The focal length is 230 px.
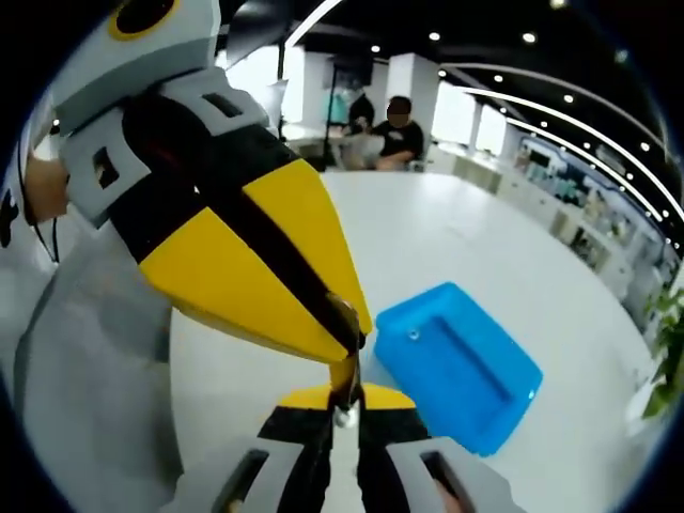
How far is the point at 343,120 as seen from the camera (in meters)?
1.51

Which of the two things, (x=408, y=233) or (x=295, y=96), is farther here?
(x=295, y=96)

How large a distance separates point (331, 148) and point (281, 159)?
2251 millimetres

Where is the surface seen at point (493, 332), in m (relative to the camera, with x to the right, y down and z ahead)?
(0.168, 0.068, 0.211)

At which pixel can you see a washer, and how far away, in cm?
[412, 335], 25.7 cm

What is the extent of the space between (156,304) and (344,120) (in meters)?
1.80

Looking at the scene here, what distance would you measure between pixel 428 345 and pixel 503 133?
6428 millimetres

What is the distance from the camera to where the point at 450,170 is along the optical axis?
2.61 m

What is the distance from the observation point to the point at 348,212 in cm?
50.6

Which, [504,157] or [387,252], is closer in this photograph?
[387,252]

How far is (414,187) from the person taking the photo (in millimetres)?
728

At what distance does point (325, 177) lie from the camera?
2.339ft

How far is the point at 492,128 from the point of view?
12.637 ft

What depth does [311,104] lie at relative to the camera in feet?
9.94

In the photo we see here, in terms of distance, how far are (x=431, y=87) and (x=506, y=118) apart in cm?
287.4

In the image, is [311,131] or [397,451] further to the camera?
[311,131]

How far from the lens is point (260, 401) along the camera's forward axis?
0.18 m

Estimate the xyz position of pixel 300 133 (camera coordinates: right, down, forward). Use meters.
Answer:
(-0.483, -1.524, 2.114)

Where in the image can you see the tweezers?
(344, 369)
